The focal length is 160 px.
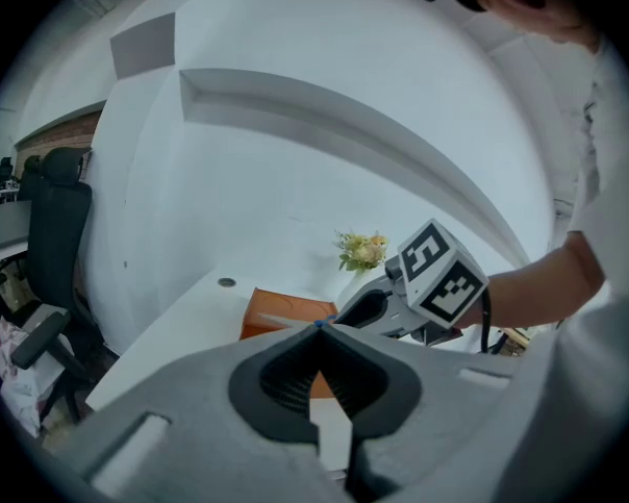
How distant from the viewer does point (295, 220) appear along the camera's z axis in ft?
2.03

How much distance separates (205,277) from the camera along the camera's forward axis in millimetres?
526

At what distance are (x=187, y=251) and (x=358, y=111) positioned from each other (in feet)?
2.87

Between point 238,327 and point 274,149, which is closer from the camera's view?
point 238,327

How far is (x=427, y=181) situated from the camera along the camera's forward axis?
0.65 m

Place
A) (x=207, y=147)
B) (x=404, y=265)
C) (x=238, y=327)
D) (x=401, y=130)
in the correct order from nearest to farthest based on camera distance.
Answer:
(x=404, y=265) < (x=238, y=327) < (x=401, y=130) < (x=207, y=147)

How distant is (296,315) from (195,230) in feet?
1.79

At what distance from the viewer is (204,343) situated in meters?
0.28

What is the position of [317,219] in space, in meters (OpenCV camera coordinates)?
(0.010, -0.132, 0.630)

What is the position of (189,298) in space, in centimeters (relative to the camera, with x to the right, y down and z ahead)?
(-37.3, 13.9, 39.0)

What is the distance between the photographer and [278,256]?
64.8 centimetres

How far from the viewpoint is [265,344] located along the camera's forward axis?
0.246ft

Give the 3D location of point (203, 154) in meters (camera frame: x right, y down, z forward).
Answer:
(-0.447, -0.387, 0.499)

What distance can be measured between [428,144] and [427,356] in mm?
728

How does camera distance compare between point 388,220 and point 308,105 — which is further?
point 388,220

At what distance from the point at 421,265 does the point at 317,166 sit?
57.1 centimetres

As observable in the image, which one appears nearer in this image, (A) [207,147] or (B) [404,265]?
(B) [404,265]

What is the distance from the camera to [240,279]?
1.985 ft

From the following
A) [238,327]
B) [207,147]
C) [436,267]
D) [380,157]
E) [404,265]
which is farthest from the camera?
[380,157]

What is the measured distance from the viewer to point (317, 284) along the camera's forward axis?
0.70 meters

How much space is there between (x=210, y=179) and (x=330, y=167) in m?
0.48

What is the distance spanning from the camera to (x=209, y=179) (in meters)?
0.53

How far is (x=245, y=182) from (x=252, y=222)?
0.517 ft
